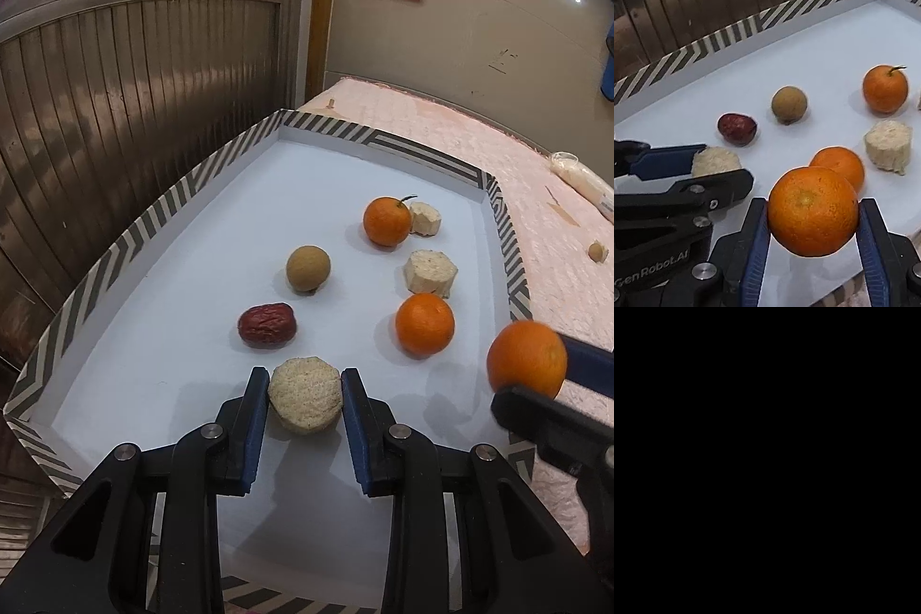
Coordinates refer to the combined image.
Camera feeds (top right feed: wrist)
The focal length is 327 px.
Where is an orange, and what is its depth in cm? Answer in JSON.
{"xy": [813, 211], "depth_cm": 10.6}
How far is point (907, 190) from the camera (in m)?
0.184
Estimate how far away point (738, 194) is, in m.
0.178
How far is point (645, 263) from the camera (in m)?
0.091
